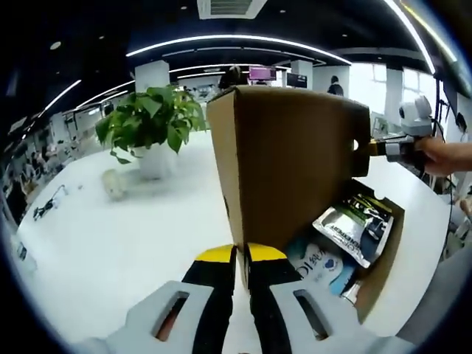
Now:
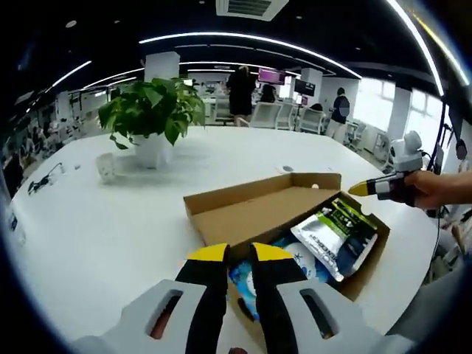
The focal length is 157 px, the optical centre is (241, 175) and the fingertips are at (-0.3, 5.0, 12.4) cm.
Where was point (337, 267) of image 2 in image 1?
[362, 254]
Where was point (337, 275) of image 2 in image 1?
[363, 262]
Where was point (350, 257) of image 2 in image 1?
[372, 242]
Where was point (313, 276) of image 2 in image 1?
[341, 266]
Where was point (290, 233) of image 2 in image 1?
[312, 227]
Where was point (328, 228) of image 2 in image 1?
[347, 217]
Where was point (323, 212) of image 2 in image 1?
[339, 202]
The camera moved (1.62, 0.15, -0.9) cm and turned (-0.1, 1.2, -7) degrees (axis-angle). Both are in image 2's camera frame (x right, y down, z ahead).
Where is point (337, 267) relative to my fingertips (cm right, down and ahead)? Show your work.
Same point in image 1: (362, 254)
Lens distortion: too large to triangulate
Depth ≈ 16.3 cm
Right of the camera ≈ 13.8 cm
Down from the camera ≈ 13.2 cm
Offset = (right, down, depth) − fingertips = (13.8, 13.2, 16.3) − (-0.3, 5.0, 12.4) = (14.1, 8.2, 3.9) cm
Is that point where the fingertips would close? no
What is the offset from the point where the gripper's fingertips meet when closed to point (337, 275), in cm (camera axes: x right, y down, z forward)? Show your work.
Same point in image 1: (363, 262)
Lens distortion: too large to triangulate
Depth ≈ 15.2 cm
Right of the camera ≈ 13.2 cm
Down from the camera ≈ 13.7 cm
Offset = (right, down, depth) − fingertips = (13.2, 13.7, 15.2) − (-0.3, 5.0, 12.4) = (13.5, 8.7, 2.8) cm
Is that point where the fingertips would close? no
